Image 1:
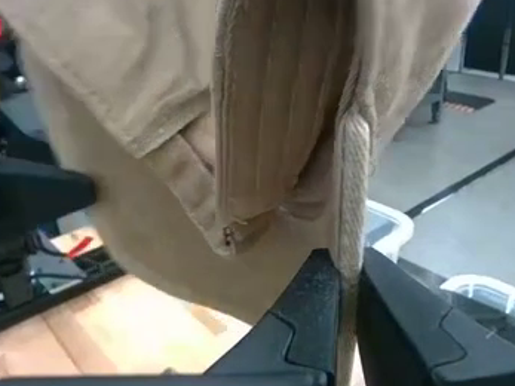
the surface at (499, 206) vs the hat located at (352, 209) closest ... The hat located at (352, 209).
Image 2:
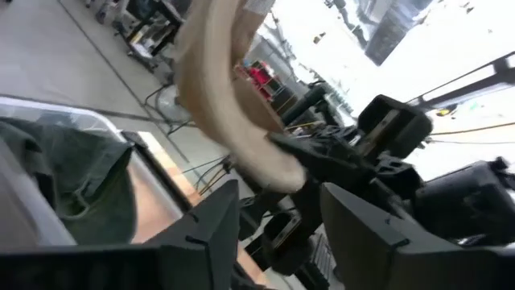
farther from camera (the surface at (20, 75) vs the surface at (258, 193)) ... The surface at (20, 75).
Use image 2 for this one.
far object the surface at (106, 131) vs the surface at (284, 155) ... The surface at (106, 131).
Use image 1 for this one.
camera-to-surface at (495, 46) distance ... 4529 millimetres.
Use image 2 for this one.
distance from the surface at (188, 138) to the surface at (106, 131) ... 3044 millimetres.
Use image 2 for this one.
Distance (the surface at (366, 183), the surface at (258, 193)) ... 427 millimetres.
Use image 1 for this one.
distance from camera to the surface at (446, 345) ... 62 millimetres.
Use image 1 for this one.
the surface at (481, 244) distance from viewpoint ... 2196 millimetres.
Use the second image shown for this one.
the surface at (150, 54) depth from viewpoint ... 4262 millimetres.
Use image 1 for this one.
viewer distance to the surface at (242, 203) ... 154 millimetres.
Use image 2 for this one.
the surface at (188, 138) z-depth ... 3393 millimetres.
